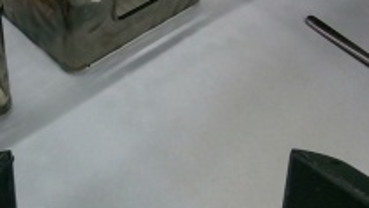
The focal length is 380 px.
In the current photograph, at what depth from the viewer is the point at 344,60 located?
0.350 m

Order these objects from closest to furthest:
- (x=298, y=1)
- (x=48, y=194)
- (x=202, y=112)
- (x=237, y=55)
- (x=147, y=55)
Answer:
1. (x=48, y=194)
2. (x=202, y=112)
3. (x=147, y=55)
4. (x=237, y=55)
5. (x=298, y=1)

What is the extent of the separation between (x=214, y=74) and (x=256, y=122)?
4.9cm

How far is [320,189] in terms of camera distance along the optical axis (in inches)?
3.51

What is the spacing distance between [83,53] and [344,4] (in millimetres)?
271

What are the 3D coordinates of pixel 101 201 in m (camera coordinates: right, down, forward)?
(-0.048, 0.056, 0.212)

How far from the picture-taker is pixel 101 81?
26.8 centimetres

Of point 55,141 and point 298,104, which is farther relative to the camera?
point 298,104

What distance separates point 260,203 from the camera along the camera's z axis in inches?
9.46

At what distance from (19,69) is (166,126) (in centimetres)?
10.9

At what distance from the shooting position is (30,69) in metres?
0.258

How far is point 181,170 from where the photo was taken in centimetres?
24.0

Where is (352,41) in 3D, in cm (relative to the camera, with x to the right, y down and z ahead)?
(14.4, -5.3, 37.1)

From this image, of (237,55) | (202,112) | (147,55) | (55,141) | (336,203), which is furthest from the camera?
(237,55)

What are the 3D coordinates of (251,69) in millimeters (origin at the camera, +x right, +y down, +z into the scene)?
(50, -26, 315)

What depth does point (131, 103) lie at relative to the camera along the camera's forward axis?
0.864 feet

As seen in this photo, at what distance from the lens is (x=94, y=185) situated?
0.217 metres

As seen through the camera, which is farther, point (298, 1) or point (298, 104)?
point (298, 1)

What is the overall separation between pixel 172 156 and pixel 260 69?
0.375 feet

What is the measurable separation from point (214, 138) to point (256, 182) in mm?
39

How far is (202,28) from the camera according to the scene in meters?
0.332

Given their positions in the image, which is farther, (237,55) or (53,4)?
(237,55)

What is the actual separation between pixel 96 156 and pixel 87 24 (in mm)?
83
